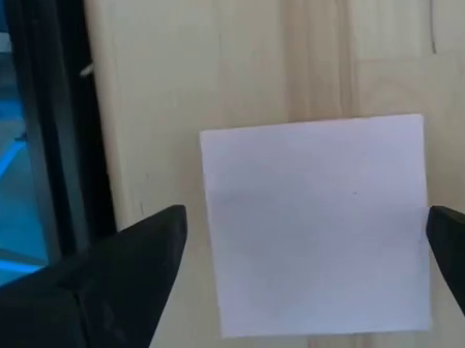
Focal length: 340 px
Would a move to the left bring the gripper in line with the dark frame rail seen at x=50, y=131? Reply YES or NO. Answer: YES
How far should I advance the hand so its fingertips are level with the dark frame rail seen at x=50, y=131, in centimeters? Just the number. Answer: 2
